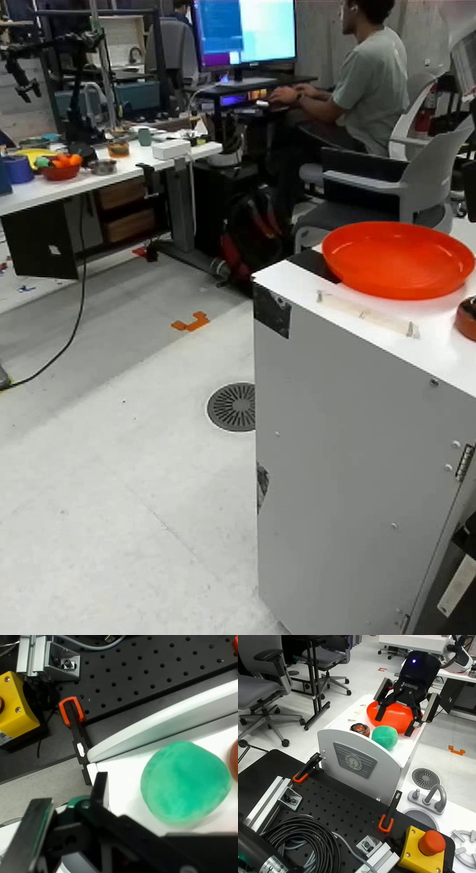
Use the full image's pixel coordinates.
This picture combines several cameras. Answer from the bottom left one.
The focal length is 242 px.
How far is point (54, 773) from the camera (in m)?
1.108
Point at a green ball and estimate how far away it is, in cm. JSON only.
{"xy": [184, 784], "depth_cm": 16.4}
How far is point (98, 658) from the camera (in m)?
0.368
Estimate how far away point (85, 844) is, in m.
0.117
